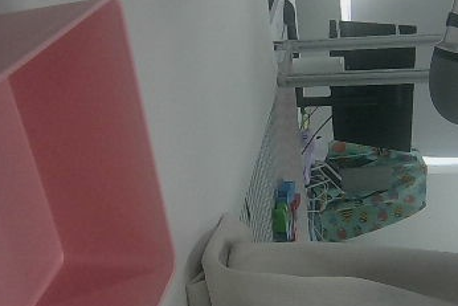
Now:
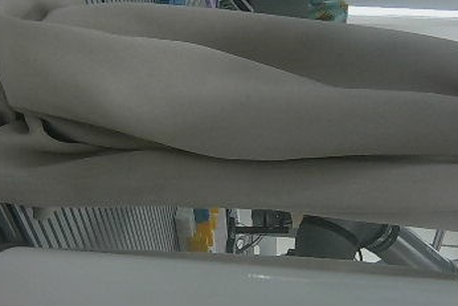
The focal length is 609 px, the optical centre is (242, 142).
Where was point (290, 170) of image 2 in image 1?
out of view
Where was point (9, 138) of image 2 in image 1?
out of view
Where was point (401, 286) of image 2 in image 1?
out of view
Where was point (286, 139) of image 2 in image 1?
out of view
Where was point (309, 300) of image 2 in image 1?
out of view
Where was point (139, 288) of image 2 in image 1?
out of view
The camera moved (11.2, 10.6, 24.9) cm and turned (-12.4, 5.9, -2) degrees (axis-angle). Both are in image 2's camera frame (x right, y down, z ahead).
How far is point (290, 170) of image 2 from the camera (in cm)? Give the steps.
Same point in image 1: out of view, so can't triangulate
Depth ≈ 64.5 cm
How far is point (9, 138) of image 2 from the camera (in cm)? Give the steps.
Same point in image 1: out of view, so can't triangulate
Depth ≈ 64.0 cm
